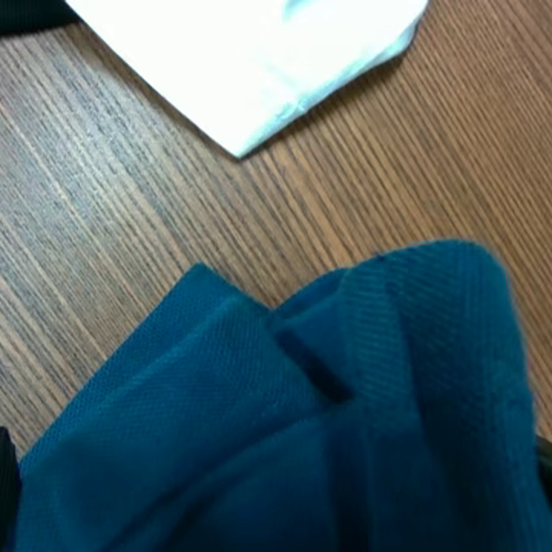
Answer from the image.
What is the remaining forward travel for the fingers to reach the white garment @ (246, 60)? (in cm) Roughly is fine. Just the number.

7

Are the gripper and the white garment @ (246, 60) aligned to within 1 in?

No

